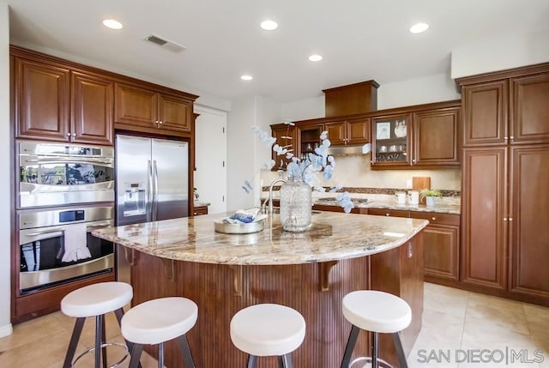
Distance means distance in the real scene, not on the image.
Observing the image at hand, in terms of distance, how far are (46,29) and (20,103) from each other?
0.75 m

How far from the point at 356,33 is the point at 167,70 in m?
2.39

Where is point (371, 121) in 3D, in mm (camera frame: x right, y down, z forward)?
(1378, -887, 4141)

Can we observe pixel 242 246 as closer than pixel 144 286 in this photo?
Yes

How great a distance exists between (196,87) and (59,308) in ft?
10.8

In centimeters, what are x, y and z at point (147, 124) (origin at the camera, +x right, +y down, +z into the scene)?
(-151, -71, 350)

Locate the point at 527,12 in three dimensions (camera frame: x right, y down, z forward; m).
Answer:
(2.15, -1.46, 2.49)

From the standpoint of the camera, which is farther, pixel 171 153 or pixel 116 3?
pixel 171 153

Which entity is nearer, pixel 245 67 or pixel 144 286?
pixel 144 286

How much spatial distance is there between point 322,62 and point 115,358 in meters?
3.49

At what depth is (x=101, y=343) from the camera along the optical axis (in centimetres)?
174

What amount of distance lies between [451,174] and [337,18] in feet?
8.31

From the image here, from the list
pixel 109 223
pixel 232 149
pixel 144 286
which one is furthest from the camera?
pixel 232 149

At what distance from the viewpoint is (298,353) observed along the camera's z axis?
163cm

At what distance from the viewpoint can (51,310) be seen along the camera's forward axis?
2775 millimetres

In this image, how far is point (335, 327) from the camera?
66.8 inches

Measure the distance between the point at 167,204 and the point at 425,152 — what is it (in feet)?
10.9

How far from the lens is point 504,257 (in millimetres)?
3016

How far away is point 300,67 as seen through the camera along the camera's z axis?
3.66 meters

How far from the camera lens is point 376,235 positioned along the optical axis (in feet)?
5.45

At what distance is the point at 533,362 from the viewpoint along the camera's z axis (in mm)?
2010

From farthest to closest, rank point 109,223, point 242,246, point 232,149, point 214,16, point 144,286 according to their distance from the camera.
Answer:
point 232,149 > point 109,223 > point 214,16 > point 144,286 > point 242,246

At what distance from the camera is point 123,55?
3289 mm
